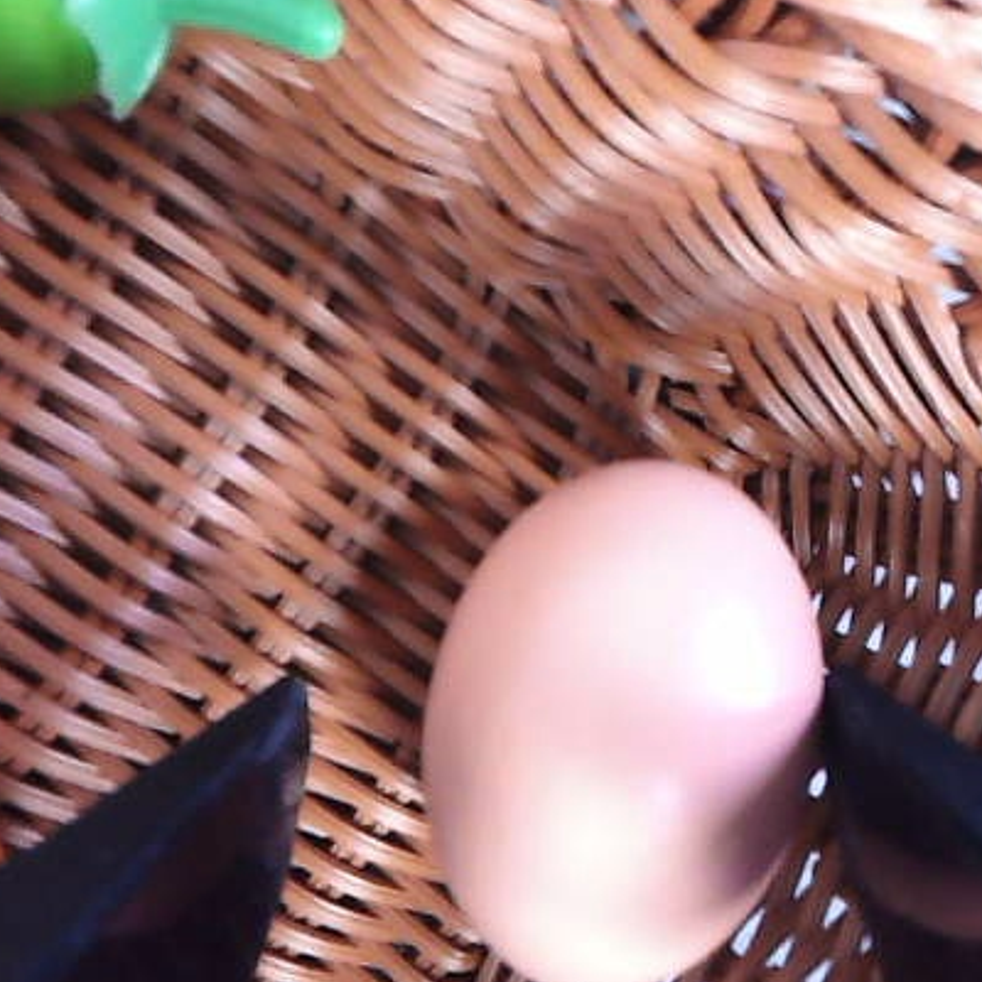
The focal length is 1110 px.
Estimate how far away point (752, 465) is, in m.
0.154
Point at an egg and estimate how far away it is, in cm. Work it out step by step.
Location: (624, 700)
Edges: (427, 699), (808, 755)
Size in the image = √((808 - 427)² + (755 - 699)²) = 385 px
Actual size ≈ 4.1 cm
Distance = focal length · actual size / size in the image = 1110 · 4.1 / 385 = 11.8 cm
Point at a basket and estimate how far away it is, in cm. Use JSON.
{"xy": [165, 408], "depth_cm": 13.6}
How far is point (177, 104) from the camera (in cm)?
13.1
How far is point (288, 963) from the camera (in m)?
0.148
